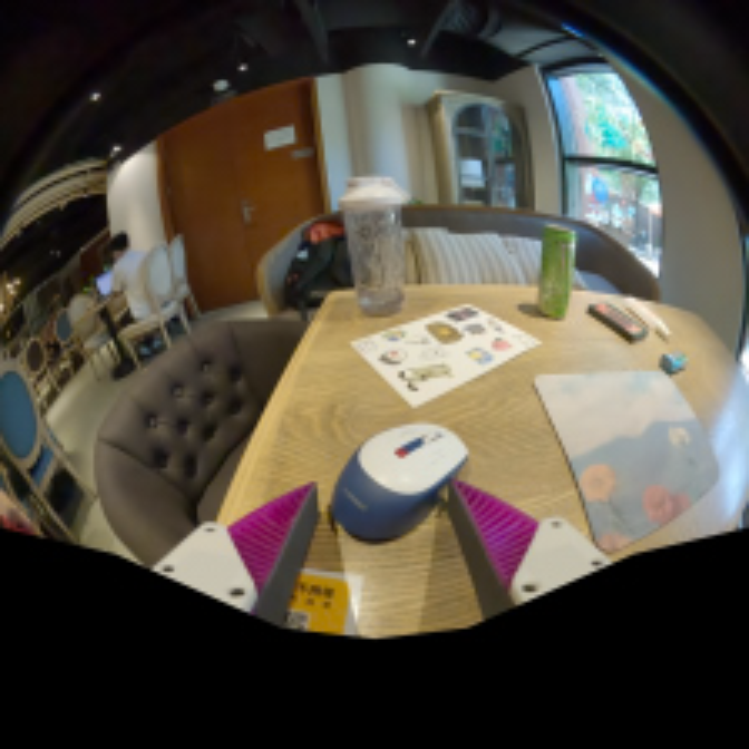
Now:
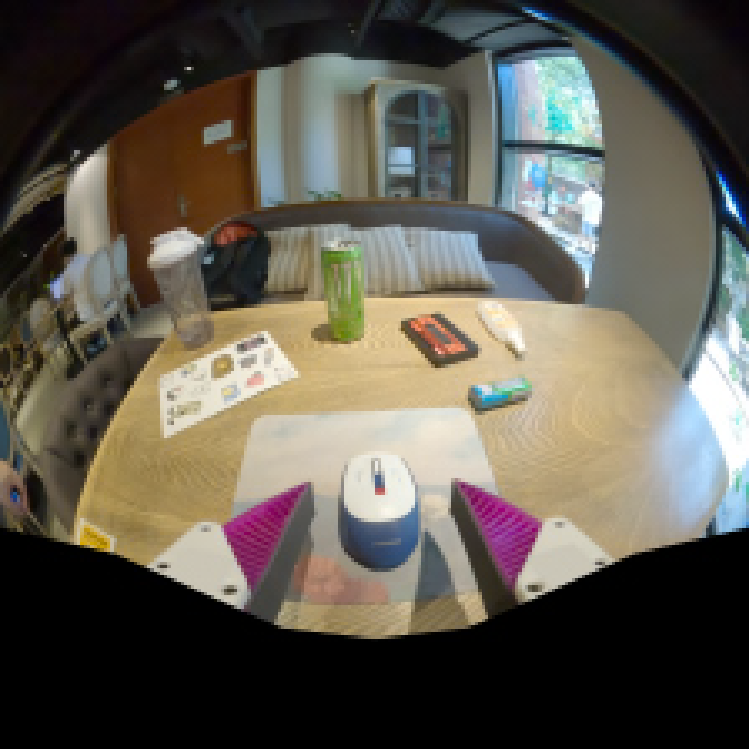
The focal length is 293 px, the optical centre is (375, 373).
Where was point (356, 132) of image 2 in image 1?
[423, 143]
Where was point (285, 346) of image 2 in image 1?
[504, 318]
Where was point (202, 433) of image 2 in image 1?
[473, 396]
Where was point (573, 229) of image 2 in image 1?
[638, 241]
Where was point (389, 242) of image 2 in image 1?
[493, 247]
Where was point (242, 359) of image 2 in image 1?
[466, 326]
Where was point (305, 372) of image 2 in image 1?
[544, 340]
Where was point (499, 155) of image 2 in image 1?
[563, 169]
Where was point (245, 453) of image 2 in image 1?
[547, 410]
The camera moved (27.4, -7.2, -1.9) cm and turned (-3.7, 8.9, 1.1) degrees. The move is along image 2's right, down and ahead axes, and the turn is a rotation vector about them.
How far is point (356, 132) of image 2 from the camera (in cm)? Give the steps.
In image 1: (423, 143)
Lens distortion: too large to triangulate
Depth ≈ 202.2 cm
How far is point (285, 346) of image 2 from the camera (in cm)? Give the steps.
In image 1: (504, 318)
Lens distortion: too large to triangulate
Depth ≈ 45.5 cm
